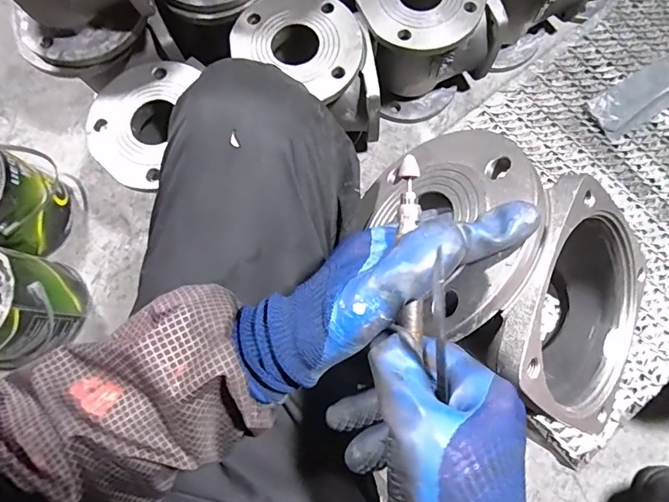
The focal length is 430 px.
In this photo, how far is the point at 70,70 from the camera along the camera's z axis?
610mm

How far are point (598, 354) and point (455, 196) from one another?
17.7 centimetres

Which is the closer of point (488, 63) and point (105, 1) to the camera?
point (105, 1)

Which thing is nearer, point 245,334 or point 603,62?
point 245,334

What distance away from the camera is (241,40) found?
23.85 inches

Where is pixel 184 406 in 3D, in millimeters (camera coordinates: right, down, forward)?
(-76, 79, 226)

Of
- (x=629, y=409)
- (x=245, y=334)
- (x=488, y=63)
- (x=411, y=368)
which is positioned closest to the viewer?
(x=411, y=368)

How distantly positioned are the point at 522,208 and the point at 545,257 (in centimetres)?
3.2

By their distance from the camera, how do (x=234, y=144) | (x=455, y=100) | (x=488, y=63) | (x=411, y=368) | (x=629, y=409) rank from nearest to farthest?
(x=411, y=368) < (x=234, y=144) < (x=629, y=409) < (x=488, y=63) < (x=455, y=100)

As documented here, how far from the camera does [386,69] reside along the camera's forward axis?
0.700 m

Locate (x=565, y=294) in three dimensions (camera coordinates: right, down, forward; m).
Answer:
(0.205, 0.039, 0.371)

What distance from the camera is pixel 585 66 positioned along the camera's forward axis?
553mm

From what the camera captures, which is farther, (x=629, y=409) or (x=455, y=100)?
(x=455, y=100)

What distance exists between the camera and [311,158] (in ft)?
0.997

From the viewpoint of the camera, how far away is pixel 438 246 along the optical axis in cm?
22.2

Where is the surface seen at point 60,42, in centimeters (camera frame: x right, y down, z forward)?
(-35.0, -26.9, 58.6)

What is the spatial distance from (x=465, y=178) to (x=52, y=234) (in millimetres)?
712

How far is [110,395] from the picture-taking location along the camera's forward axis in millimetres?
252

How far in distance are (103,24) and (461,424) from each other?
648 mm

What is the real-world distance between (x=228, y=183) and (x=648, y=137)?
1.763 feet

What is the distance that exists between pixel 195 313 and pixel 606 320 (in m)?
0.314

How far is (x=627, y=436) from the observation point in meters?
0.635

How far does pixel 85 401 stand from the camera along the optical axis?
250mm
